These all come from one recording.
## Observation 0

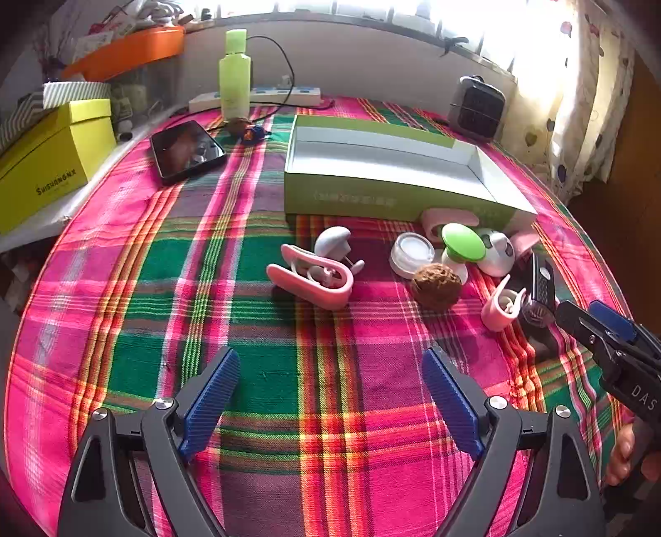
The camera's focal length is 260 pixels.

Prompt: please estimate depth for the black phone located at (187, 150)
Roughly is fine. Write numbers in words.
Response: twenty-four centimetres

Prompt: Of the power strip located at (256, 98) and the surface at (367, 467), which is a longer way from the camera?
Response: the power strip located at (256, 98)

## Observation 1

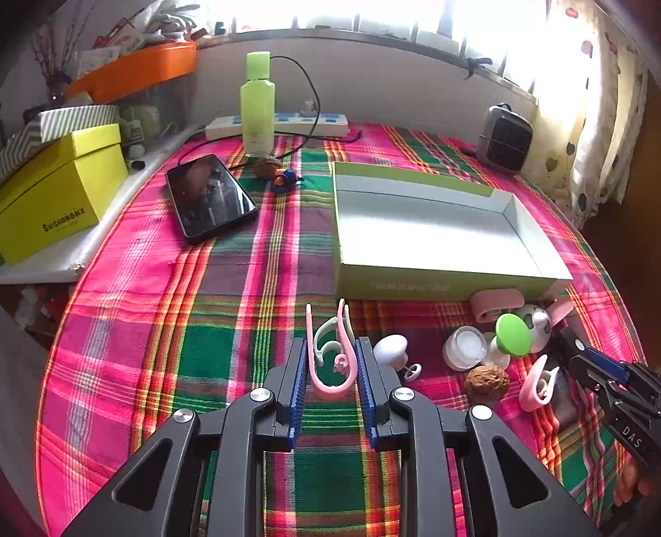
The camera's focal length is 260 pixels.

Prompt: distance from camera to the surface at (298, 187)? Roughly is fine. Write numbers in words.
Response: twenty-seven centimetres

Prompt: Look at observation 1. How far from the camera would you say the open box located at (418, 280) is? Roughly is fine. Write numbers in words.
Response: sixteen centimetres

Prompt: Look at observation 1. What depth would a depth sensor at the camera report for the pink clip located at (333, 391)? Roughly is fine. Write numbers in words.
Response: ten centimetres

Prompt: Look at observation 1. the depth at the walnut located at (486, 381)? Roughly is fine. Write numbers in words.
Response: twelve centimetres

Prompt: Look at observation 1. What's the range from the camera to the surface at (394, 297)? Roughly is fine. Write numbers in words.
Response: eighteen centimetres

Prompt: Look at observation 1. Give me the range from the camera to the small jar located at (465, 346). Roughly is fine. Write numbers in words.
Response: fourteen centimetres

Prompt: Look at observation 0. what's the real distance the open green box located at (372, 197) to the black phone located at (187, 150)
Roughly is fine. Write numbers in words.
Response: twenty-two centimetres

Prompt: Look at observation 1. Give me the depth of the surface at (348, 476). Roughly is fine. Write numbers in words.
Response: ten centimetres

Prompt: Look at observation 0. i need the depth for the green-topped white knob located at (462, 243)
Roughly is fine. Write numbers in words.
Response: fifteen centimetres

